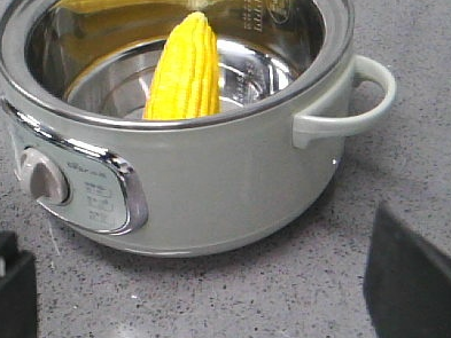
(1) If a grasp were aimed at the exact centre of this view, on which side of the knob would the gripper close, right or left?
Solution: right
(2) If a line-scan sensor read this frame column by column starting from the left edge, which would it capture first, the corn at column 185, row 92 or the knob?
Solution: the knob
